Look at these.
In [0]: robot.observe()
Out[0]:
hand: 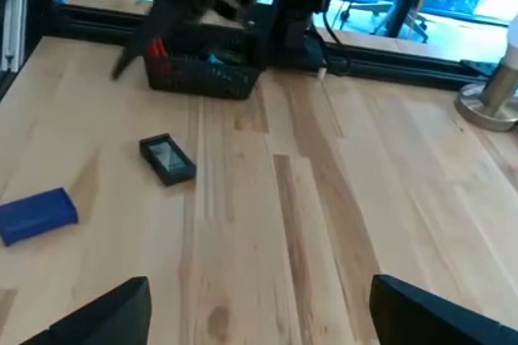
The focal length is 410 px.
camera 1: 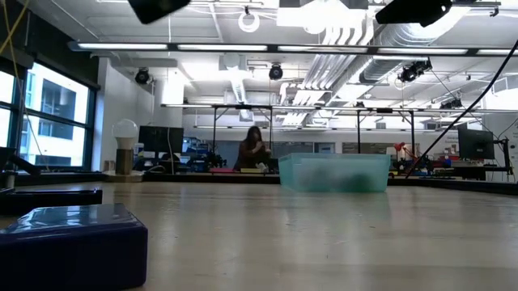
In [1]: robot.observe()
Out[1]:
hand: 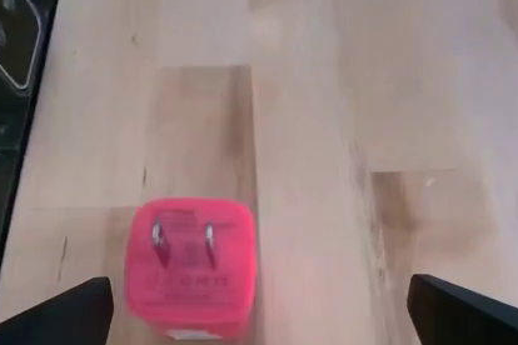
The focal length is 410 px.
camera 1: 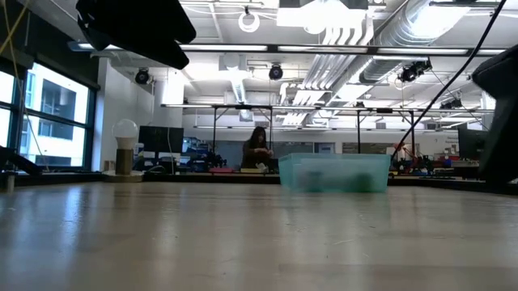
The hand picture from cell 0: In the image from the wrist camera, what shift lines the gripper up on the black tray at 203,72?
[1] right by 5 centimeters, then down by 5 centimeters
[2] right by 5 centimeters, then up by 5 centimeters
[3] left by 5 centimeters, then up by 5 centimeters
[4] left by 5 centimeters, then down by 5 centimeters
3
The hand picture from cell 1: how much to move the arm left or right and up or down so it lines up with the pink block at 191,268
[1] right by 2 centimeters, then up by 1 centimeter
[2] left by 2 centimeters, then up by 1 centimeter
2
